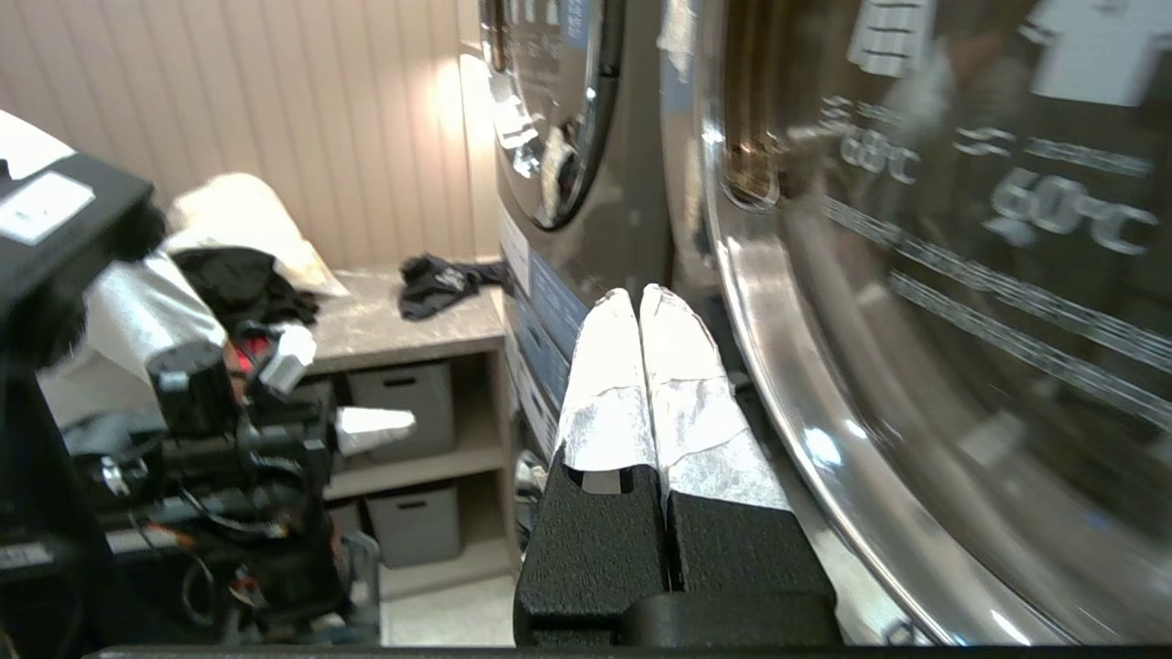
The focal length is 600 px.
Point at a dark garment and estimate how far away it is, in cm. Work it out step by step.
Location: (245, 294)
Endpoints: (241, 248), (250, 320)
Size in the image = √((250 − 241)² + (320 − 248)²) = 73 px
True size ≈ 15.6 cm
Depth = focal length × true size / size in the image = 600 × 15.6 / 73 = 128.2 cm
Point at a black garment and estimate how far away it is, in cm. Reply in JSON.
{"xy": [441, 282], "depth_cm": 146.1}
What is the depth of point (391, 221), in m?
1.630
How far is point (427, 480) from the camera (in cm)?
157.1
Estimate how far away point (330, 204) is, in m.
1.558
